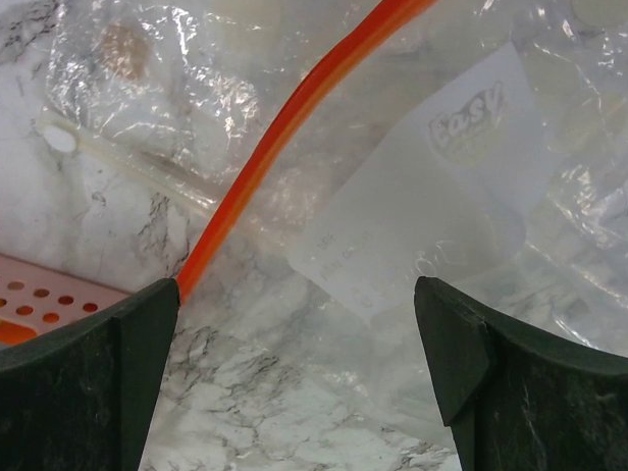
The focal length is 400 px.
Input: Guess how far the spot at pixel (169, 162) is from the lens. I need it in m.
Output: I'd estimate 0.215 m.
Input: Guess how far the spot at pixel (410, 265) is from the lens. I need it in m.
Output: I'd estimate 0.239 m.
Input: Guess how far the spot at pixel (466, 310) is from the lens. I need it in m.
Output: I'd estimate 0.107 m.
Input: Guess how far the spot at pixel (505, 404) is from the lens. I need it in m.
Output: I'd estimate 0.083 m.
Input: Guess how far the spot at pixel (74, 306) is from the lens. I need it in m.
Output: I'd estimate 0.243 m.
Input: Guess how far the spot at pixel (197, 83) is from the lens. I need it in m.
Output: I'd estimate 0.191 m.
